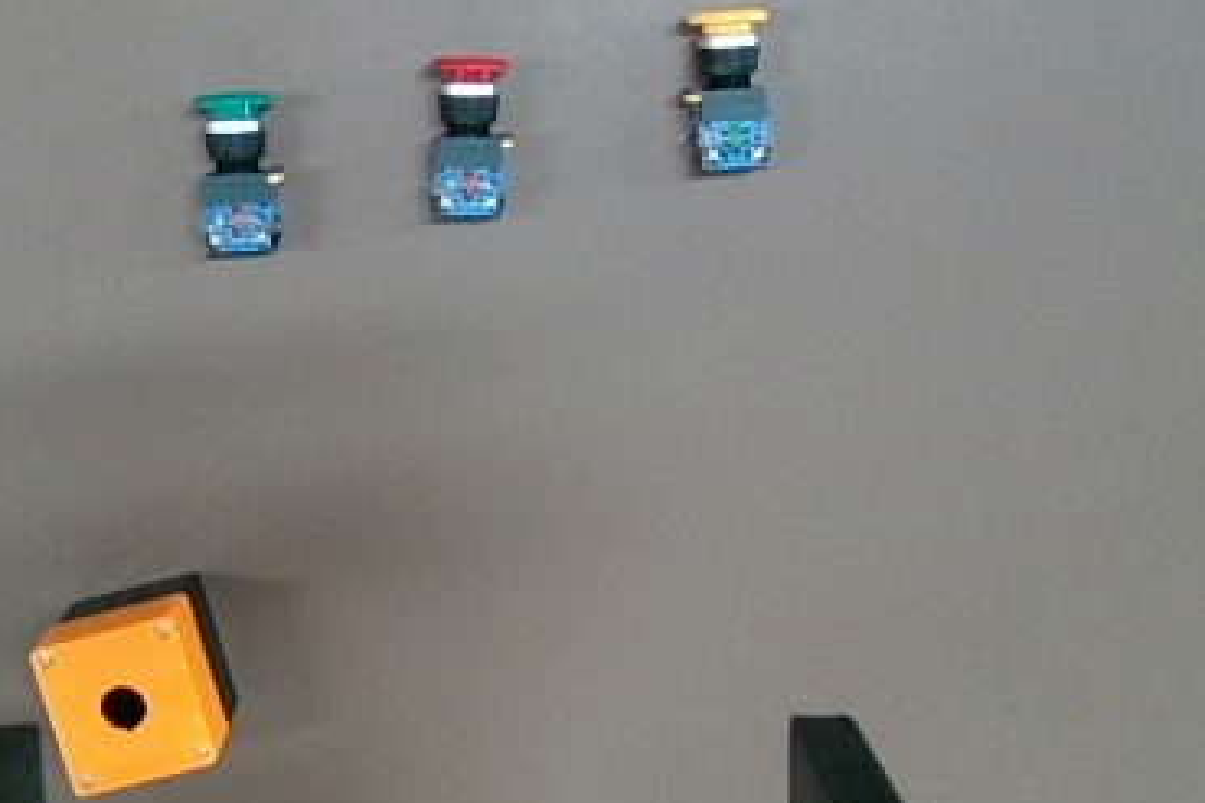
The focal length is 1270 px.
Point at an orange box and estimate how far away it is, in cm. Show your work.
Position in the image: (135, 677)
Endpoints: (45, 713), (224, 660)
Span in pixels = sqrt((224 - 45)**2 + (713 - 660)**2) = 187 px
Physical span ~ 8.6 cm
Distance = focal length * physical span / span in pixels = 1270 * 8.6 / 187 = 58.4 cm
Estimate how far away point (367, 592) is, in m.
0.660
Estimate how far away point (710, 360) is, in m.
0.648
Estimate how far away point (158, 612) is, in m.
0.605
